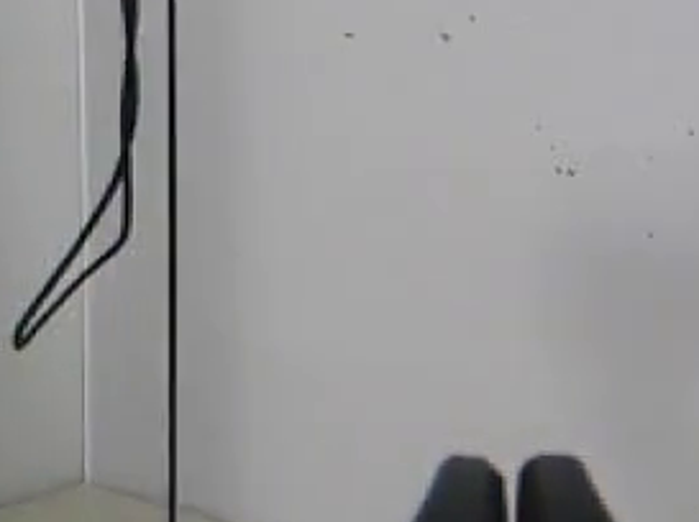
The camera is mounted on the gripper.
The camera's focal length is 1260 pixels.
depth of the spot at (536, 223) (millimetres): 834
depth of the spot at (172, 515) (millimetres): 1113
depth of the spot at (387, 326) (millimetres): 933
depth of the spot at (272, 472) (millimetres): 1041
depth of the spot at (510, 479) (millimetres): 108
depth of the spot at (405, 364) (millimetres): 926
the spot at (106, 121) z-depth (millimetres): 1140
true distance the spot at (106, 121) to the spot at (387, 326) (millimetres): 358
